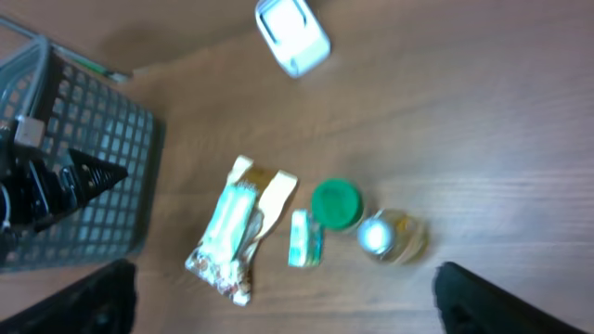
Is the bottle at (x=391, y=233) positioned less than 300 millimetres from the arm's fingertips?
(A) Yes (B) No
=> (A)
